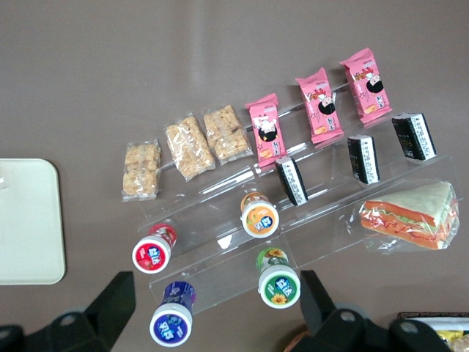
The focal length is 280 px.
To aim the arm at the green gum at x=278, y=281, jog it 6.1 cm to the right and 11.2 cm down.
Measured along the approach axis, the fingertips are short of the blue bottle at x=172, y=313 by 19.7 cm.
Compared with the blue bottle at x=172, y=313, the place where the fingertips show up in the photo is higher.
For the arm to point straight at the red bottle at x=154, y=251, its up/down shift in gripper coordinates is 9.3 cm down.
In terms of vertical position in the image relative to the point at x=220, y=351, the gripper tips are further up.
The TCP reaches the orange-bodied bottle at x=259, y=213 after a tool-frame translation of 4.1 cm to the right, 3.5 cm down and 26.1 cm forward.
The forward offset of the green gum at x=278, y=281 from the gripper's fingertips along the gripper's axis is 20.2 cm.
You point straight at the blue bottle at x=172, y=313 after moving 7.7 cm to the left and 15.4 cm down.
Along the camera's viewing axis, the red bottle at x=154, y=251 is 42.2 cm out.
